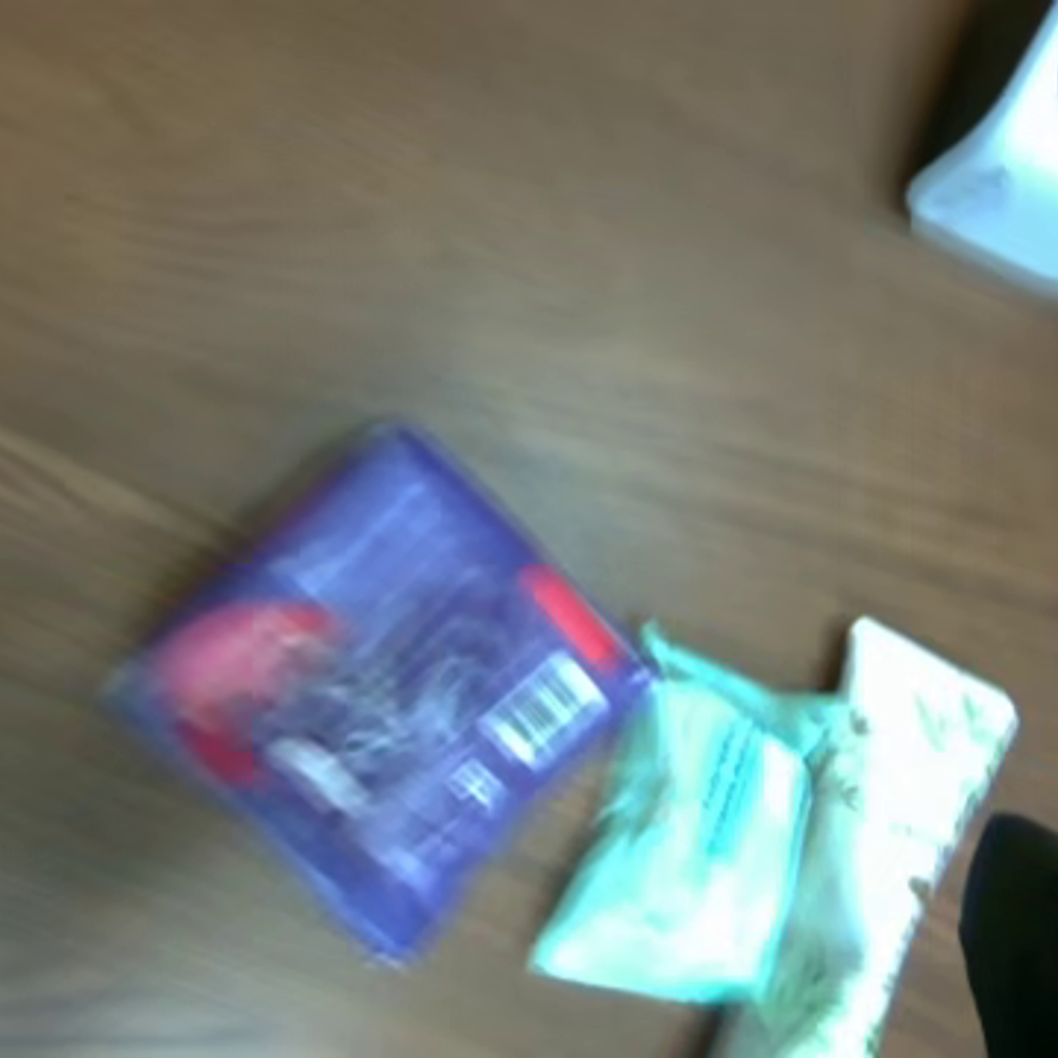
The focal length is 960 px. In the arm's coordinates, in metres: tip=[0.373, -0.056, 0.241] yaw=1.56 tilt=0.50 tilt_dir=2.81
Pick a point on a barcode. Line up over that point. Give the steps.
Barcode: at (548, 706)
Spot straight below the gripper: (330, 656)
Error right in the image ≈ 0.067 m
Error up in the image ≈ -0.016 m
Image right, in the arm's axes = (cos(yaw), sin(yaw)) = (cos(1.56), sin(1.56)) = (0.011, 1.000)
Image up, in the arm's axes = (-sin(yaw), cos(yaw)) = (-1.000, 0.011)
Move = error right · image right + error up · image up = 0.067 · (0.011, 1.000) + (-0.016) · (-1.000, 0.011) = (0.017, 0.067) m
New position = tip + move = (0.373, -0.056) + (0.017, 0.067) = (0.390, 0.011) m
Distance to move = √(0.017² + 0.067²) = 0.069 m
Lined up before moving (within 0.02 m)? 0.069 ≥ 0.02, so no
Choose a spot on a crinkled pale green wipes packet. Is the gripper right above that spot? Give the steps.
Crinkled pale green wipes packet: at (680, 897)
Spot straight below the gripper: (330, 656)
Error right in the image ≈ 0.125 m
Error up in the image ≈ -0.089 m
Image right, in the arm's axes = (cos(yaw), sin(yaw)) = (cos(1.56), sin(1.56)) = (0.011, 1.000)
Image up, in the arm's axes = (-sin(yaw), cos(yaw)) = (-1.000, 0.011)
Move = error right · image right + error up · image up = 0.125 · (0.011, 1.000) + (-0.089) · (-1.000, 0.011) = (0.090, 0.124) m
New position = tip + move = (0.373, -0.056) + (0.090, 0.124) = (0.463, 0.068) m
Distance to move = √(0.090² + 0.124²) = 0.153 m
Lined up (within 0.02 m)? 0.153 ≥ 0.02, so no
